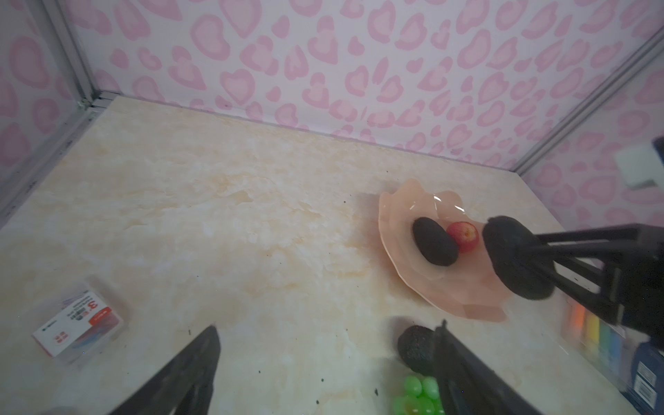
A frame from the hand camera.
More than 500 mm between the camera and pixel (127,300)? Nope
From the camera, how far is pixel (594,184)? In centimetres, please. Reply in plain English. Pixel (594,184) is at a depth of 62.8 cm.
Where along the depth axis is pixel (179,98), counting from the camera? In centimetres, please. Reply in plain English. From where the picture was taken, pixel (179,98) is about 52.2 cm away.
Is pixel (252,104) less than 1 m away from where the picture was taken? Yep
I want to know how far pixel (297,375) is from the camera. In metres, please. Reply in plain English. The camera is separated from pixel (297,375) by 0.270 m.
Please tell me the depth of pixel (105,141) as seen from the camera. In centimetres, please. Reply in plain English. The depth of pixel (105,141) is 39.4 cm.
